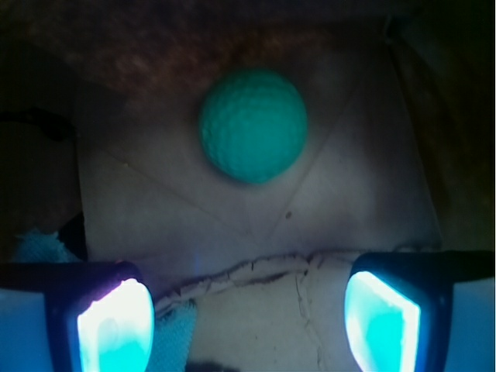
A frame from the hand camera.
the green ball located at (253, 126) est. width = 4.1 cm
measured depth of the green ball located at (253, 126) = 8.8 cm
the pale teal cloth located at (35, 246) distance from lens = 9.3 cm
